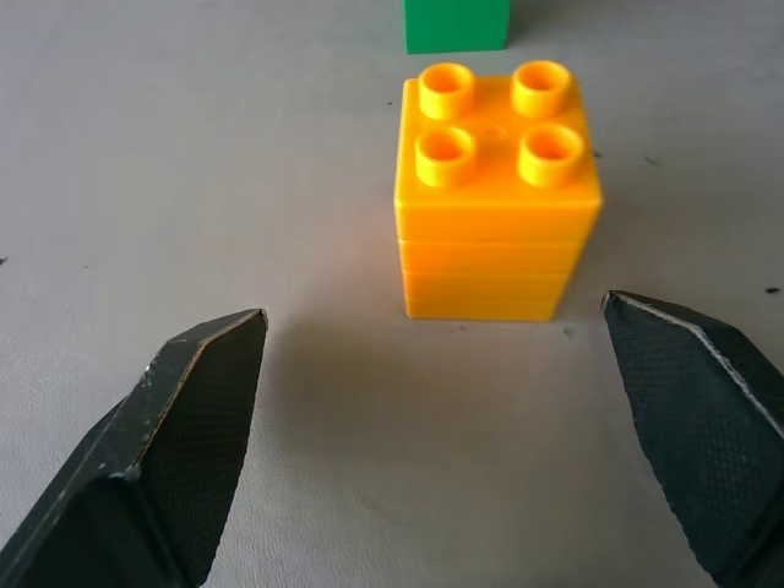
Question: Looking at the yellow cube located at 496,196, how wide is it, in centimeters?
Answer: 3 cm

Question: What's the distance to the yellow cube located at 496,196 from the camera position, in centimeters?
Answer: 7 cm

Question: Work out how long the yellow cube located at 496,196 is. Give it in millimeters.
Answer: 47 mm

